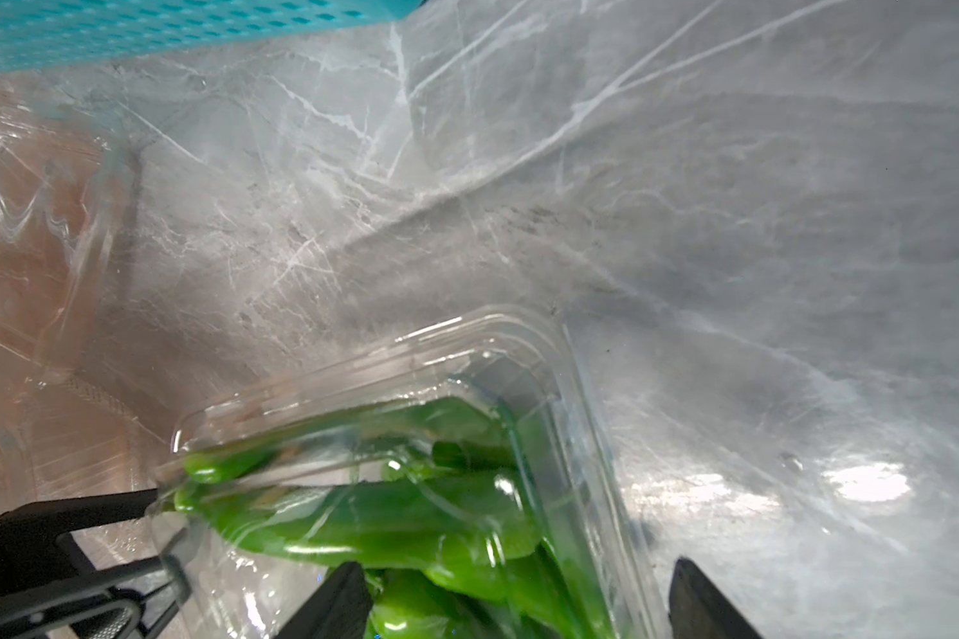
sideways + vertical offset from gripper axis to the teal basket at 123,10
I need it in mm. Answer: left by 119 mm / up by 112 mm
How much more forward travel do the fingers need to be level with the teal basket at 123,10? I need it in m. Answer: 0.09 m
